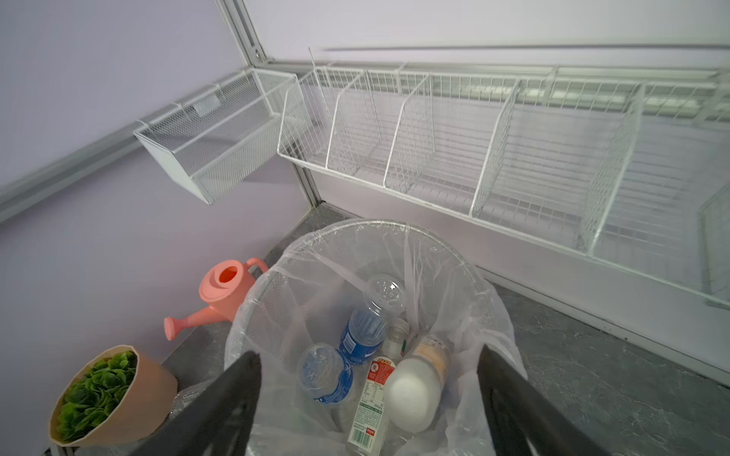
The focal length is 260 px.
Question: Tell the distance of the fingers tips to the blue-capped bottle at pixel <373, 315>. Measure in centimetres.
Answer: 33.7 centimetres

